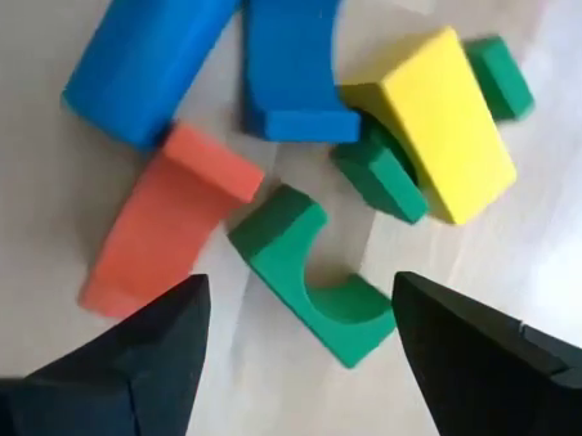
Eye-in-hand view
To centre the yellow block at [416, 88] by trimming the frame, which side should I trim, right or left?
left

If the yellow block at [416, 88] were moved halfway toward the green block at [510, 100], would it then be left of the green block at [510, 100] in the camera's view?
yes

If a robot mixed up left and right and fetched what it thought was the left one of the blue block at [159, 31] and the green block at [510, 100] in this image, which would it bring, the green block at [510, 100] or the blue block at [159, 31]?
the green block

